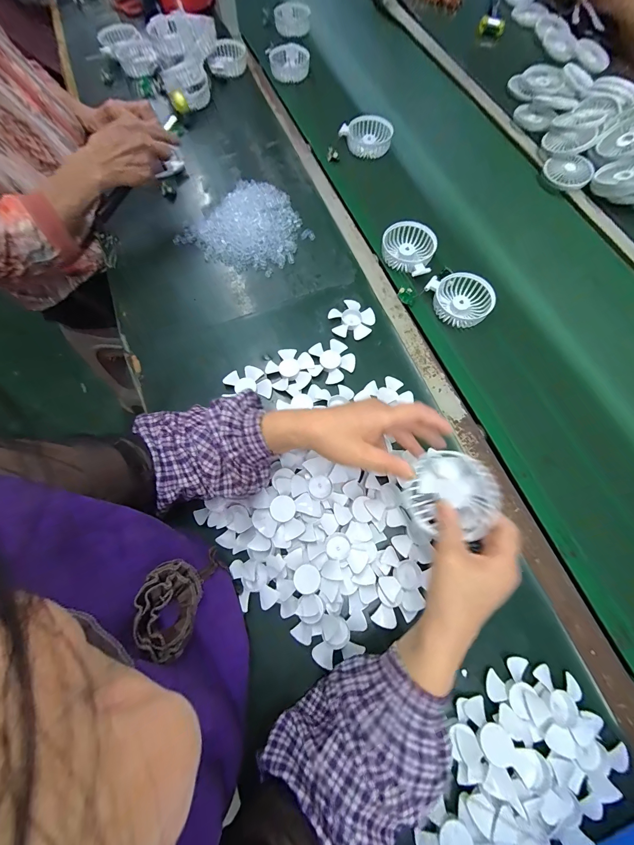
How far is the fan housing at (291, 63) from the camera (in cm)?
78.9
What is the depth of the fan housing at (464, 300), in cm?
53.1
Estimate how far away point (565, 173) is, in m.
0.63
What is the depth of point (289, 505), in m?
0.39
